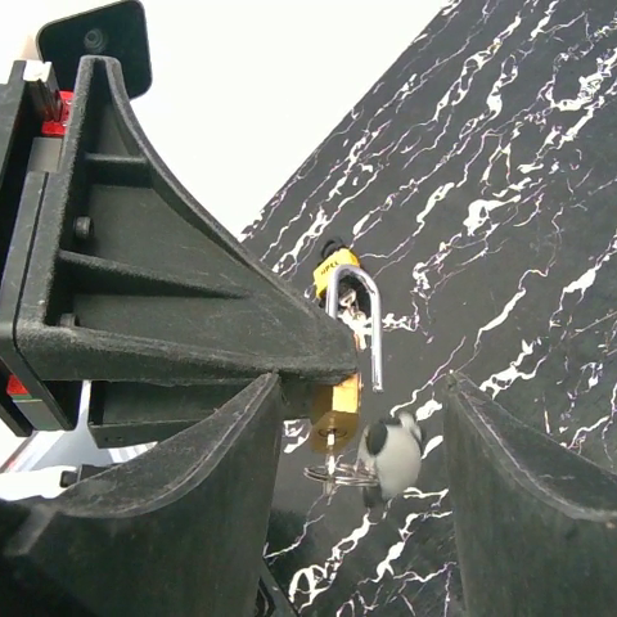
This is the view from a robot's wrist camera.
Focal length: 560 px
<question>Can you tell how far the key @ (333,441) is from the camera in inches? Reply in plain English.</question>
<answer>I'd say 6.5 inches.</answer>
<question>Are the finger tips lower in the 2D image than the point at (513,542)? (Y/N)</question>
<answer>N.</answer>
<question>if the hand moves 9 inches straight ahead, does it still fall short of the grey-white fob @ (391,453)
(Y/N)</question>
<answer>N</answer>
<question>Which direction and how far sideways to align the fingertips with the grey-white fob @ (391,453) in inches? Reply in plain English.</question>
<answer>Should be 1.1 inches to the right.</answer>
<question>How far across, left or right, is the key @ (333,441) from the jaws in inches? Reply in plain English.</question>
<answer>It comes to 0.1 inches to the left.</answer>
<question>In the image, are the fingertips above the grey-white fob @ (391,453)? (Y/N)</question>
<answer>Y.</answer>
